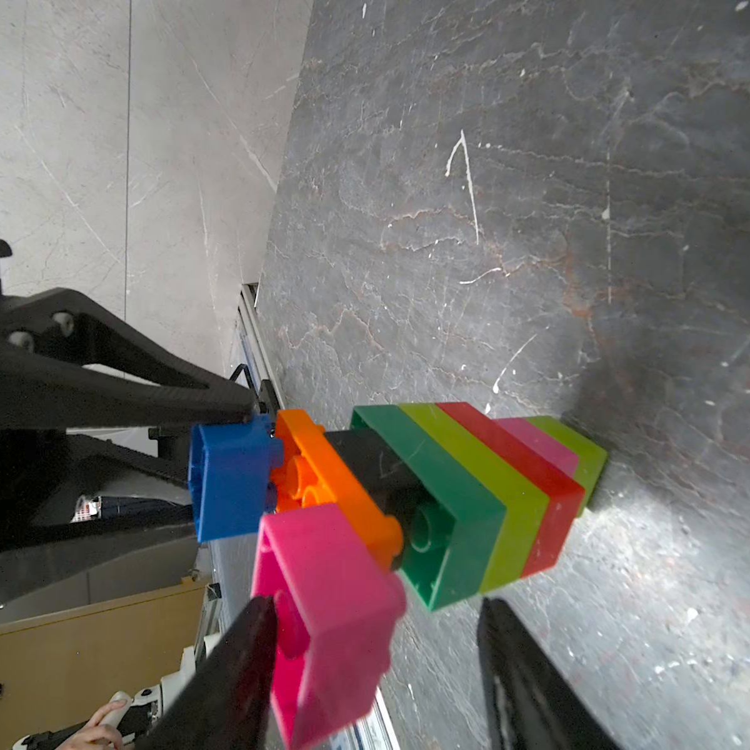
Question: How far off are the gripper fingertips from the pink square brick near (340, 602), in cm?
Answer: 2.0

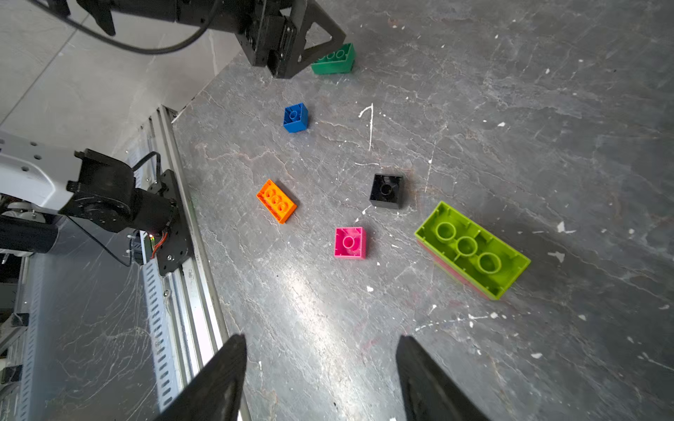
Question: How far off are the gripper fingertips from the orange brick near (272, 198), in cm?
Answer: 26.4

